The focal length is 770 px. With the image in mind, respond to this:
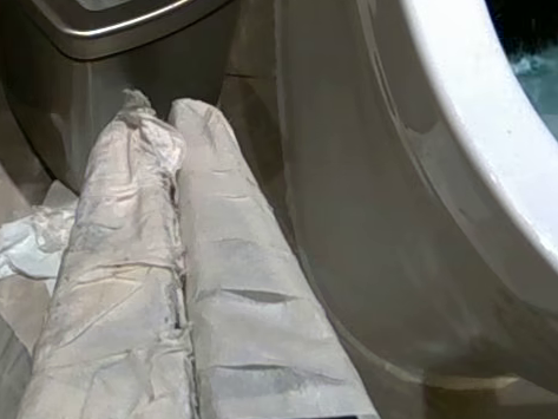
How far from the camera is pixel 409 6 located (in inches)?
16.92

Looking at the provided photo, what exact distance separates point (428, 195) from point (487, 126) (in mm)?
57

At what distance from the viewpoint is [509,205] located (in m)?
0.386

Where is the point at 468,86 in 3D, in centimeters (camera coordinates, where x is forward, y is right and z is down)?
(41.2, 9.1, -6.2)

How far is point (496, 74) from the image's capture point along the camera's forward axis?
0.418 metres

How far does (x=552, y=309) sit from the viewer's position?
39.0cm

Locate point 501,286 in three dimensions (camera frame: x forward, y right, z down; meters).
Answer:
(0.417, 0.105, 0.037)

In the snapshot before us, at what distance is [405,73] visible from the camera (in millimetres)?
430

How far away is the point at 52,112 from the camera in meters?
0.644

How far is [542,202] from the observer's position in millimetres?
389

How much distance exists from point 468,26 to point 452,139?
0.223ft

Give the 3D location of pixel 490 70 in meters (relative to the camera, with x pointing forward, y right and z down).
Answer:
(0.419, 0.102, -0.071)

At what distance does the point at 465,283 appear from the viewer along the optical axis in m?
0.466

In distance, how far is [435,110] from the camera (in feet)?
1.349
